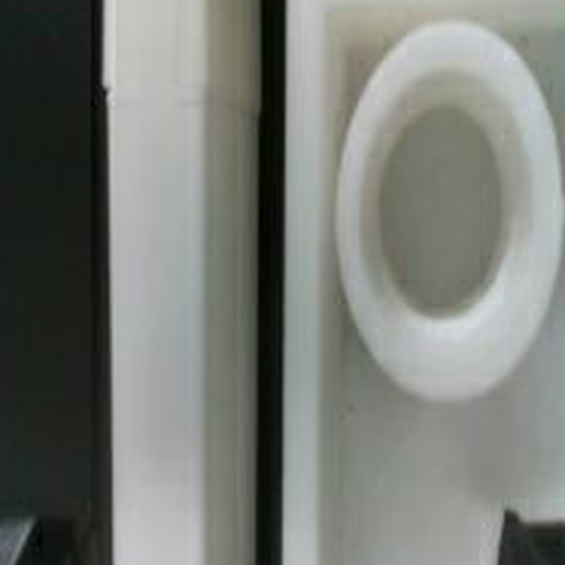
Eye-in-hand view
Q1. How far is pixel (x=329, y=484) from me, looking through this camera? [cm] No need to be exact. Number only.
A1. 10

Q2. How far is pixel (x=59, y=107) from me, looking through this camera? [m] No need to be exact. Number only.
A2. 0.13

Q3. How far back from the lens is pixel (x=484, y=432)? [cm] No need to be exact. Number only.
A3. 10

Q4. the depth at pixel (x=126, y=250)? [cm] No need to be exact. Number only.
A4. 9

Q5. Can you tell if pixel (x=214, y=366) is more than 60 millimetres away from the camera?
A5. Yes.

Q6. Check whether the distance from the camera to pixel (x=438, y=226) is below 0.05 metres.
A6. No.

